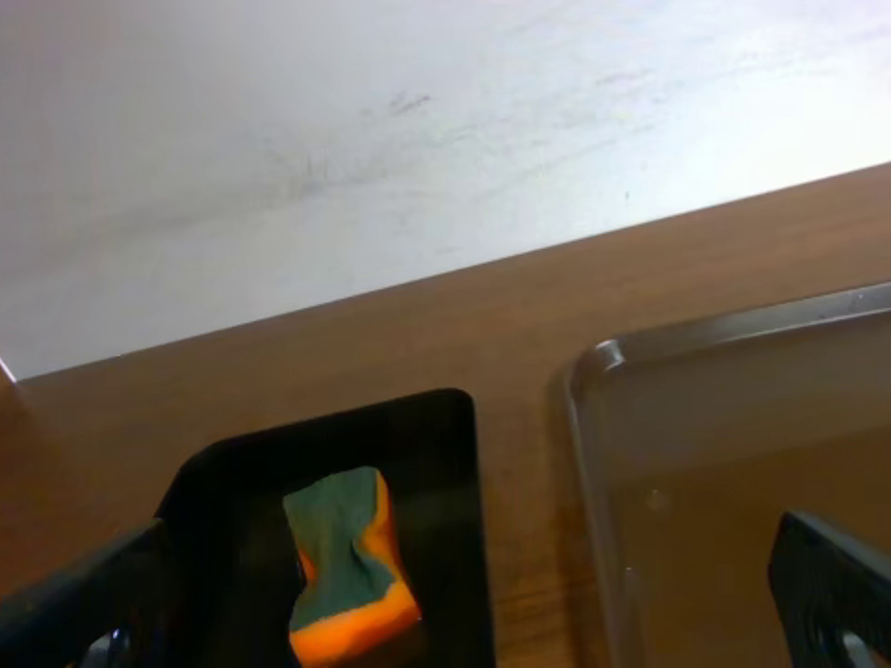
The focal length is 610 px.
1. The sponge sideways from the fingers: how far?
[1] right by 2.2 inches
[2] left by 2.2 inches
[2]
2. From the fingertips, how far forward (along the gripper axis) is the sponge?
[1] 1.6 inches
[2] 4.6 inches
[3] 2.7 inches
[2]
